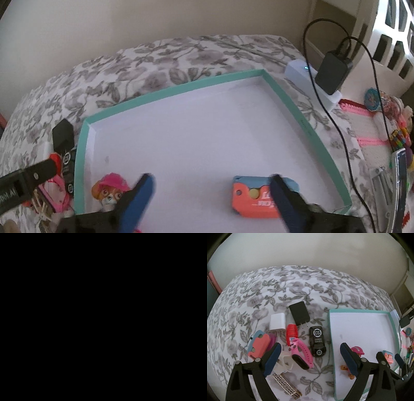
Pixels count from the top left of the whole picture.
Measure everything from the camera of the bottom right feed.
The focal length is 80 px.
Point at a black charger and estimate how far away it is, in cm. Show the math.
Position in the image: (299, 313)
Edges: (295, 303), (303, 323)
Span in the image = √((303 − 295)² + (323 − 303)²) = 22 px
Physical span ≈ 5.5 cm
Depth = focal length × physical span / span in the image = 80 × 5.5 / 22 = 20.0 cm
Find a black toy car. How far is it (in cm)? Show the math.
Position in the image: (317, 340)
Edges: (313, 326), (319, 357)
Span in the image = √((319 − 313)² + (357 − 326)²) = 32 px
Physical span ≈ 7.0 cm
Depth = focal length × physical span / span in the image = 80 × 7.0 / 32 = 17.5 cm
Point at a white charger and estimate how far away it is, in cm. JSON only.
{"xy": [277, 322], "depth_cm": 17.6}
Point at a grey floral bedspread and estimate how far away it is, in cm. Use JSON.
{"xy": [297, 284], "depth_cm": 27.0}
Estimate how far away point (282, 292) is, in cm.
25.1
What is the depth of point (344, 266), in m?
0.333
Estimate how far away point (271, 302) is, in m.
0.233
